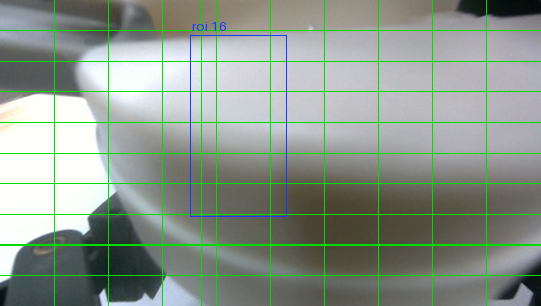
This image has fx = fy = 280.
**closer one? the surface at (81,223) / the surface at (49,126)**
The surface at (81,223)

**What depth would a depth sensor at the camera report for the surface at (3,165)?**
18.2 centimetres

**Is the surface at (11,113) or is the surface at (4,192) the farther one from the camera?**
The surface at (11,113)

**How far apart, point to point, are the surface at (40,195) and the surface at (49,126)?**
7.7 centimetres

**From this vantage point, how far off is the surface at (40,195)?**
16.3 centimetres

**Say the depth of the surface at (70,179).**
17.3 centimetres

